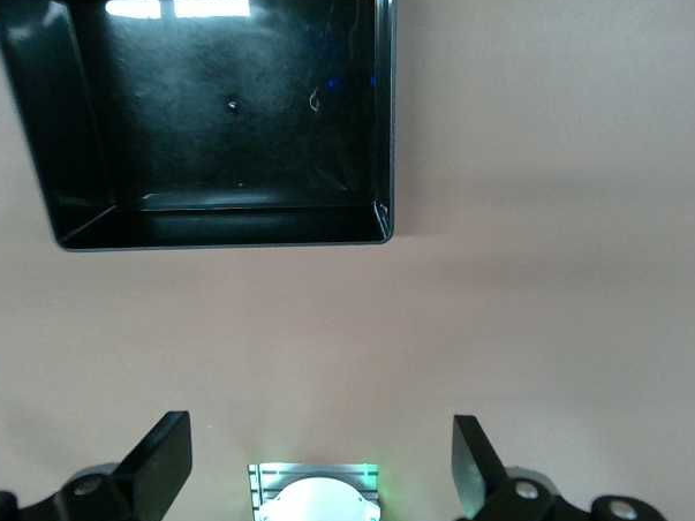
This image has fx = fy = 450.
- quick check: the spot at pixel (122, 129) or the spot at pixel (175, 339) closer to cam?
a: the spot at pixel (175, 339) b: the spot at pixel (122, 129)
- b
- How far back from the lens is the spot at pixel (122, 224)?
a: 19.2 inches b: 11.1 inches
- a
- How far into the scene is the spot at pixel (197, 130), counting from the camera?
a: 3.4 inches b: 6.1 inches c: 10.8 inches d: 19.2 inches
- d
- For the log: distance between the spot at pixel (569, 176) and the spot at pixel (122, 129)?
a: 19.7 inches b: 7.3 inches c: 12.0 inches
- a
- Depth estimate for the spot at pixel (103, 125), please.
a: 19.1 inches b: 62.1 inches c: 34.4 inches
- a
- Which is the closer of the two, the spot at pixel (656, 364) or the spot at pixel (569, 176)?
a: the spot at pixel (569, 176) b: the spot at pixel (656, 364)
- a
